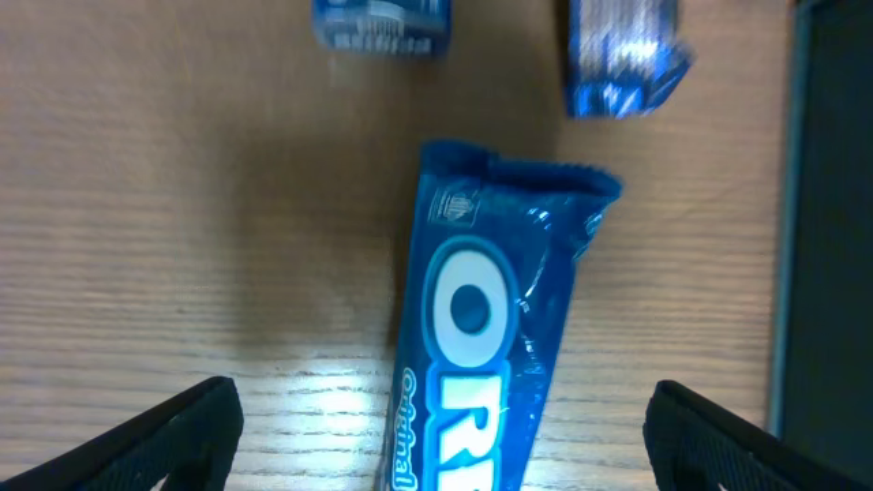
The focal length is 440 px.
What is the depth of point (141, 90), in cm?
13.3
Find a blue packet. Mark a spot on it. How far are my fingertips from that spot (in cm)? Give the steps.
Where the fingertips would meet: at (435, 403), depth: about 9.5 cm
Blue packet: at (508, 212), depth: about 11.2 cm
Forward = object depth - fingertip depth = 11.2 - 9.5 = 1.7 cm
Right of the fingertips: about 1.8 cm
Down from the fingertips: about -4.2 cm
Distance = sqrt(forward^2 + right^2 + down^2) = sqrt(1.7^2 + 1.8^2 + (-4.2)^2) = 4.9 cm
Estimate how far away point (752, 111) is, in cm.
15.3
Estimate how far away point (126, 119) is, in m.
0.133
